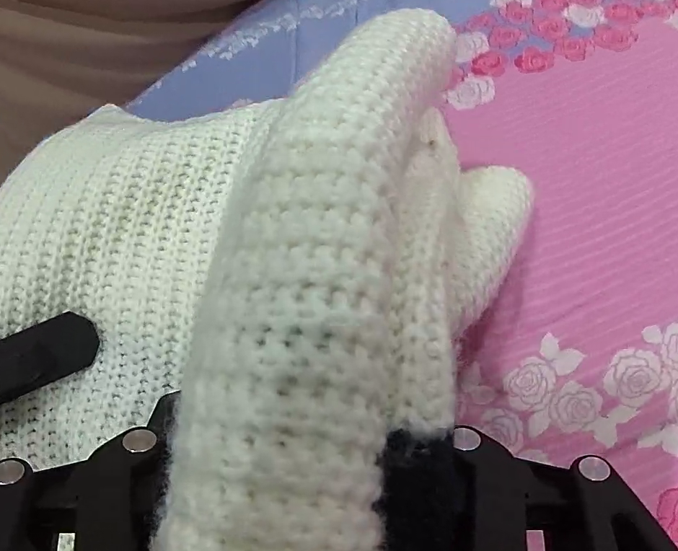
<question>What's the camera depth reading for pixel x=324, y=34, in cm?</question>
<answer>Around 41.2cm.</answer>
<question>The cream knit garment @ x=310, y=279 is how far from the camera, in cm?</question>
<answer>About 8.1cm from the camera.</answer>
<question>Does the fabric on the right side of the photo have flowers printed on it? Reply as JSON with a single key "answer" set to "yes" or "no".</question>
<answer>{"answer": "yes"}</answer>
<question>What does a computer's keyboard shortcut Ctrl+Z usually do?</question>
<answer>Undoes the last action</answer>
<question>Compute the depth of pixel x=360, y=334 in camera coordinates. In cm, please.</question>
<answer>Roughly 8.0cm from the viewpoint.</answer>
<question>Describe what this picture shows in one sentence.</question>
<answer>A white knitted item is bunched up close to the camera among black gripper parts, above a pink and blue floral fabric.</answer>
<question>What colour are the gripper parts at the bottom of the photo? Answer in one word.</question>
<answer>Black</answer>
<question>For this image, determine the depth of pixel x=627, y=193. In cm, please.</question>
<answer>It's about 18.9cm away.</answer>
